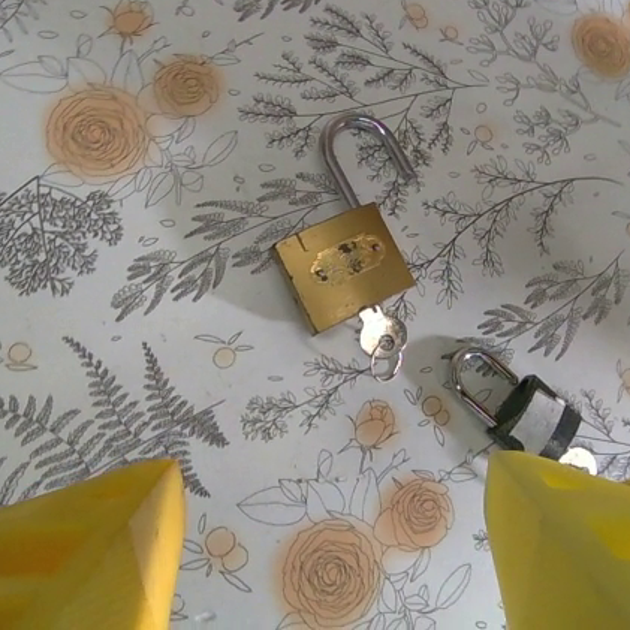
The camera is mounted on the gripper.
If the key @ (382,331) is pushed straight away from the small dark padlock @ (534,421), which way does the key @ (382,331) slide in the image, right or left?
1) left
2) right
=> 1)
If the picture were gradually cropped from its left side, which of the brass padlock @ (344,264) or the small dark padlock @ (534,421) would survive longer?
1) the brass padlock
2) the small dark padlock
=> 2)
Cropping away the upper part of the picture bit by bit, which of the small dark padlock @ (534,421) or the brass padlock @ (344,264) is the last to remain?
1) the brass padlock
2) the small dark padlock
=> 2)
